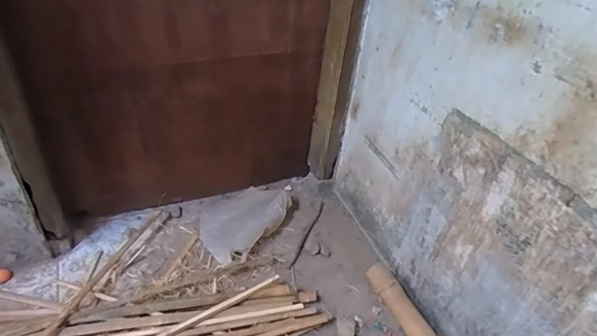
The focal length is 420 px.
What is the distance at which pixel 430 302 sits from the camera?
1.147 m

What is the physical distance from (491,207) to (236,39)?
2.652ft

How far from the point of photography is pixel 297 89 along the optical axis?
1388 mm

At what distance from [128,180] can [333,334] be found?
778mm

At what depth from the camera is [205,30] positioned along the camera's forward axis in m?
1.151

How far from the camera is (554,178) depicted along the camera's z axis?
74.6 centimetres

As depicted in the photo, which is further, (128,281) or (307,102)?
(307,102)

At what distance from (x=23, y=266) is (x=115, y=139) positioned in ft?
1.521

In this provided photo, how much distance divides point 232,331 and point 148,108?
66.2 cm

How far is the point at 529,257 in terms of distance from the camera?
0.821 metres

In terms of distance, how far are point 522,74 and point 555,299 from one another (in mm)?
422

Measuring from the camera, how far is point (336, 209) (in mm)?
1529

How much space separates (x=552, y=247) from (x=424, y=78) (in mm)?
464

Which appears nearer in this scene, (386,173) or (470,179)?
(470,179)

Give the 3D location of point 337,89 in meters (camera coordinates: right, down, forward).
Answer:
(0.123, -0.247, 1.324)

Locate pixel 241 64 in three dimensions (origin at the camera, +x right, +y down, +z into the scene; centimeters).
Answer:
(-17.1, -31.0, 126.0)

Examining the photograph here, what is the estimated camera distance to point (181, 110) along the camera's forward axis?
1.277m

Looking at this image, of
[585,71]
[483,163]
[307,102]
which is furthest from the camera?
[307,102]

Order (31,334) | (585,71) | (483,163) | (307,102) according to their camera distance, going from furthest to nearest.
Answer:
(307,102) → (31,334) → (483,163) → (585,71)

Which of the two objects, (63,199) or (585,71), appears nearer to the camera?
(585,71)

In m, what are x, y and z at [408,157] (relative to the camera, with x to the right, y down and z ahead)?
(0.291, -0.027, 1.119)

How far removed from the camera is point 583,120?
0.680m

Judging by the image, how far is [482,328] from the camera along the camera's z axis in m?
0.971
